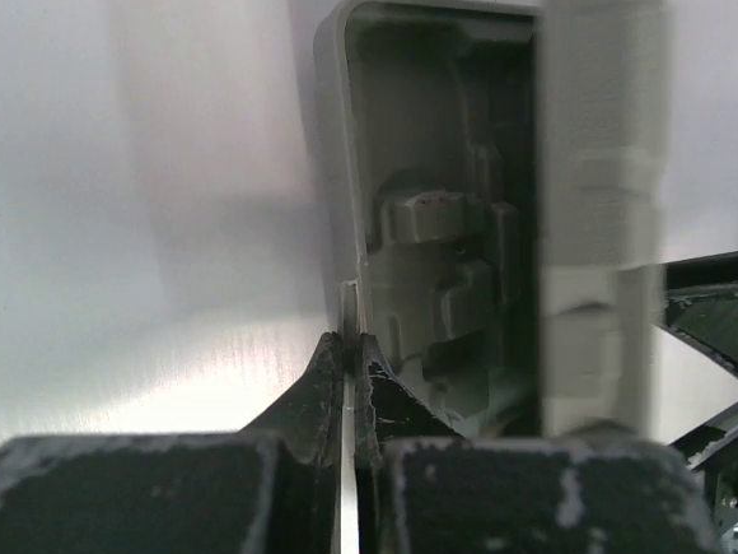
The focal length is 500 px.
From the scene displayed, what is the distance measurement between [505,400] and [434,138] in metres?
0.122

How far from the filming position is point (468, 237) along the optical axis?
0.709ft

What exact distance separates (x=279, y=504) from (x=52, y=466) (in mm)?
16

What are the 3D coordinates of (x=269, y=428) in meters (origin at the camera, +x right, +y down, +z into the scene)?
(-0.016, 0.025, 0.080)

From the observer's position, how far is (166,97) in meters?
0.148

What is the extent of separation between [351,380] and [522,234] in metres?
0.137

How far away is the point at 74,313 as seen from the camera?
142 millimetres

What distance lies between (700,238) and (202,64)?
12.95 inches

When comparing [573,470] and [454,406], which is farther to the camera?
[454,406]

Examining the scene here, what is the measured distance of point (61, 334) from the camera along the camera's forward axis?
0.141 meters

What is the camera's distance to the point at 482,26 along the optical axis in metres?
0.197

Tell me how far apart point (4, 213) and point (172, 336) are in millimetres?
58

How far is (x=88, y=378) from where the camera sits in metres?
0.147

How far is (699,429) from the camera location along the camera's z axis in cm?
37.7

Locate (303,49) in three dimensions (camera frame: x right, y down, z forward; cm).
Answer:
(-2.2, -7.8, 16.9)

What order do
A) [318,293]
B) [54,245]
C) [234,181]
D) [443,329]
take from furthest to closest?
[443,329], [318,293], [234,181], [54,245]

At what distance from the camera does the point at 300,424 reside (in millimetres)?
81

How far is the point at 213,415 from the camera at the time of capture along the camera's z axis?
170 mm

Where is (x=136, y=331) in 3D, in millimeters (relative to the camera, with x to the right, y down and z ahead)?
(-73, 17, 152)

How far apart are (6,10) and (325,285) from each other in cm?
12.1

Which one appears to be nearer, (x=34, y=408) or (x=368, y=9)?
(x=34, y=408)

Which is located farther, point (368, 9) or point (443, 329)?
point (443, 329)

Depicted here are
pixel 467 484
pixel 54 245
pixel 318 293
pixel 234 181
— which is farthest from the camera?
pixel 318 293
